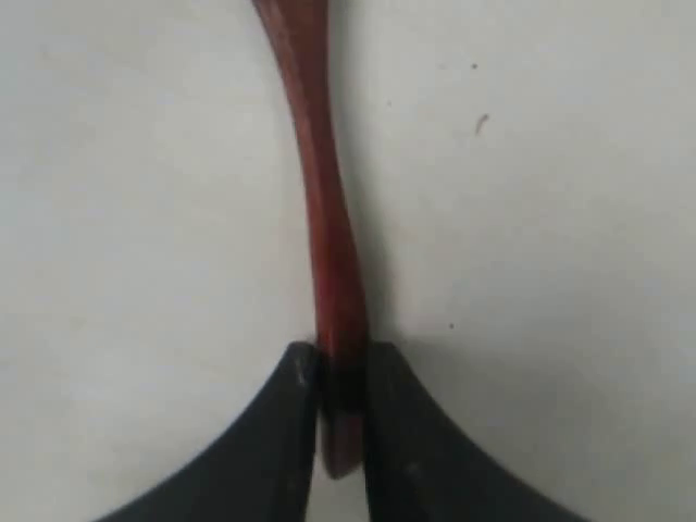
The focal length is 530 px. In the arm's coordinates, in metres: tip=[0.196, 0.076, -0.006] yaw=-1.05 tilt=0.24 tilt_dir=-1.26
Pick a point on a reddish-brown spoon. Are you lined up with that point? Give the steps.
Reddish-brown spoon: at (296, 24)
Going straight down, the gripper lands at: (343, 381)
Gap right in the image ≈ -0.008 m
Gap up in the image ≈ 0.074 m
Image right, in the arm's axes = (cos(yaw), sin(yaw)) = (cos(-1.05), sin(-1.05)) = (0.498, -0.867)
Image up, in the arm's axes = (-sin(yaw), cos(yaw)) = (0.867, 0.498)
Move = gap right × image right + gap up × image up = -0.008 × (0.498, -0.867) + 0.074 × (0.867, 0.498) = (0.060, 0.044) m
New position = tip + move = (0.196, 0.076) + (0.060, 0.044) = (0.256, 0.120) m
Length of the move = √(0.060² + 0.044²) = 0.074 m
Lined up (within 0.02 m)? 0.074 ≥ 0.02, so no
